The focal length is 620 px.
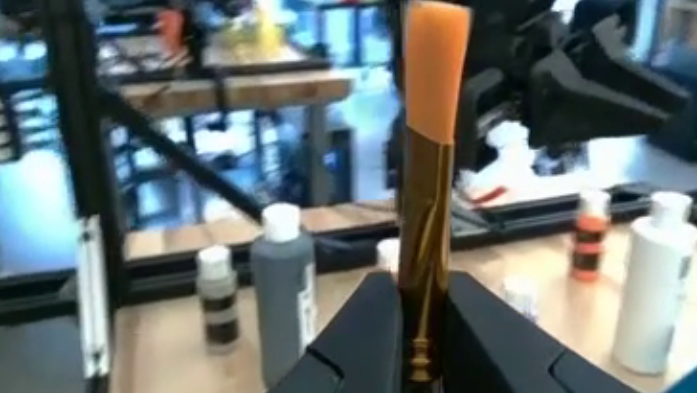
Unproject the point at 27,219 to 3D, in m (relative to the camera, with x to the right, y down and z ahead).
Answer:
(-1.107, 0.079, 2.189)

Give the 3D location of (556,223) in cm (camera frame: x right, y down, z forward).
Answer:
(27.1, 3.5, 80.3)

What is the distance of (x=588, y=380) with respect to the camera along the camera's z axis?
0.067 meters

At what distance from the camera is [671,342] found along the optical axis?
1.772ft

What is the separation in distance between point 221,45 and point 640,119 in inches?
72.55

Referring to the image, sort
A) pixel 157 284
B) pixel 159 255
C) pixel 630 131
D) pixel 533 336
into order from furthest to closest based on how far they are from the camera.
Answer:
1. pixel 159 255
2. pixel 157 284
3. pixel 630 131
4. pixel 533 336

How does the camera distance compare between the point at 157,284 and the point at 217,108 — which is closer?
the point at 157,284

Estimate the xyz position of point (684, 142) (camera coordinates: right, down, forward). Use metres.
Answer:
(1.851, -0.296, 3.352)

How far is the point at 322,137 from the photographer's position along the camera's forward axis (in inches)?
72.76

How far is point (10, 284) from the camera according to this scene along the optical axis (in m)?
0.669

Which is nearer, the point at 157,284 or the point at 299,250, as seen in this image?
the point at 299,250

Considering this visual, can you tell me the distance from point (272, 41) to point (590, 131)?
1.890 metres

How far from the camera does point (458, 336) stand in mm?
86

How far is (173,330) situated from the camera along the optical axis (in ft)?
2.053

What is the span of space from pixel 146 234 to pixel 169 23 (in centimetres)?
113.6

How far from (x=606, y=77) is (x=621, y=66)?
0.012m

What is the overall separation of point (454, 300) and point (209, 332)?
52.2cm

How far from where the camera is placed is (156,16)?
6.015 feet

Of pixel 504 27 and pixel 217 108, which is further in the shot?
pixel 217 108

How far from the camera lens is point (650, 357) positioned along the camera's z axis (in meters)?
0.538

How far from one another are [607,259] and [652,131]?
431mm

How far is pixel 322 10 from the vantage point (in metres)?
3.918

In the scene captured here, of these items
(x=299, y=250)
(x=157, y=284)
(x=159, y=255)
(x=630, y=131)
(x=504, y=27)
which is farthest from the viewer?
(x=159, y=255)
